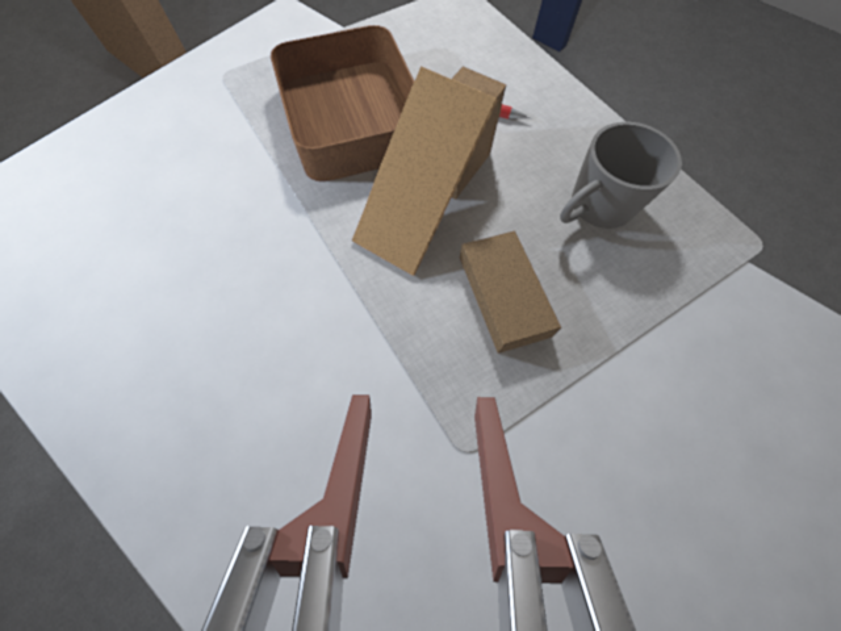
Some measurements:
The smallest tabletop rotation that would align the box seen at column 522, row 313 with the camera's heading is 18°.
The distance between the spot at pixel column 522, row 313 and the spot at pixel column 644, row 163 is 234 millimetres.
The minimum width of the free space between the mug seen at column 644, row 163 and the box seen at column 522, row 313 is 49 millimetres.
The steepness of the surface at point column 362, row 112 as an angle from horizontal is 0°.
